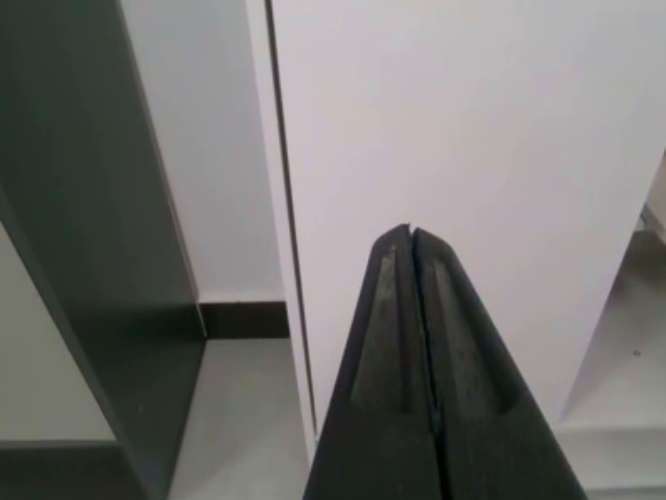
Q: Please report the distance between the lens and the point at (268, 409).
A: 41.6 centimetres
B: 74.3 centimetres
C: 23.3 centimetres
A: B: 74.3 centimetres
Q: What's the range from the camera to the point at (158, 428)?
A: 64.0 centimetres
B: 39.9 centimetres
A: A: 64.0 centimetres
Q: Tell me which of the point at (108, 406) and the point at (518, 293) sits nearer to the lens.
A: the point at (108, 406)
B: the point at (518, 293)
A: B: the point at (518, 293)
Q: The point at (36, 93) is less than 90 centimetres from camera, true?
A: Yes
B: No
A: A: Yes
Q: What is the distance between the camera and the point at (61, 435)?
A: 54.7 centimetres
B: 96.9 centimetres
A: A: 54.7 centimetres
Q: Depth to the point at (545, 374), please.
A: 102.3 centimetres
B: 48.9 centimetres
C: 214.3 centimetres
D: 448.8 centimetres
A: B: 48.9 centimetres
